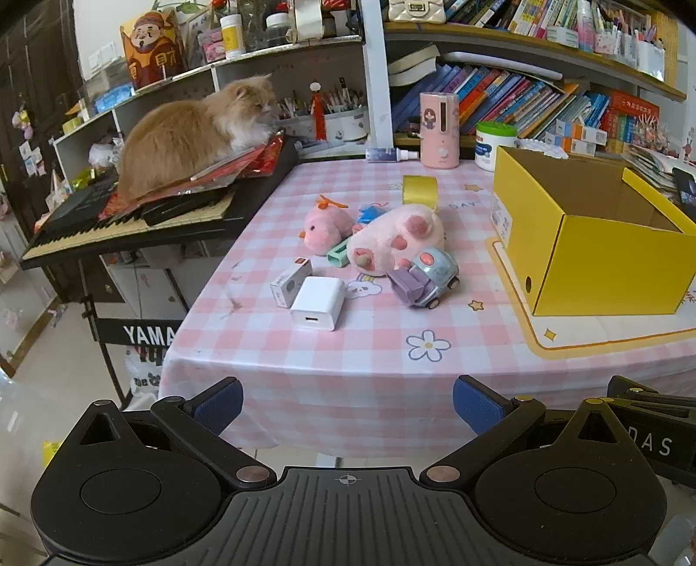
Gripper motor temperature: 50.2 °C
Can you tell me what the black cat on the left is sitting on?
The cat isn't black but orange and white, and it's on top of the piano keyboard.
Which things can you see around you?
I can see a cat, an electronic keyboard, plush toys, a toy vehicle, a white charger, a roll of yellow tape, an open yellow box, and shelves of books.
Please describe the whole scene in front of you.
My gripper is facing a table with a checked cloth, where soft toys, a toy vehicle, a charger and an open yellow box are laid out. To the left, a cat rests on a musical keyboard. Shelves crowded with books, pens and containers stand behind the table.
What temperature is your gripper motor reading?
50.2 °C
Report the depth value at the larger pink plush at (398, 240). (Unit: millimeters) Tell me briefly.
328 mm from the camera.
